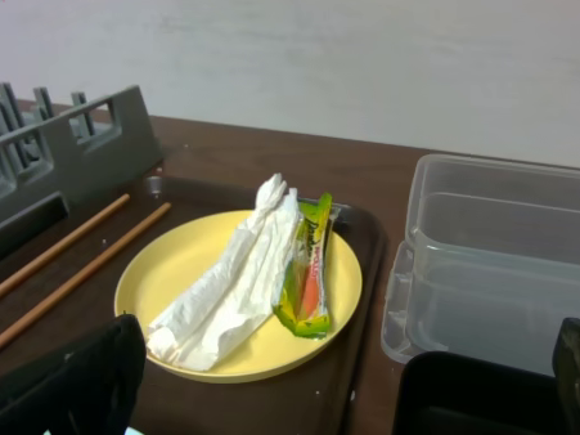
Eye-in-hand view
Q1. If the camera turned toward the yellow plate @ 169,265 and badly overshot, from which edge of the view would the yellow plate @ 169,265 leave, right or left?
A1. right

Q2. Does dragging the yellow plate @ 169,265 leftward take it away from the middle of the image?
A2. yes

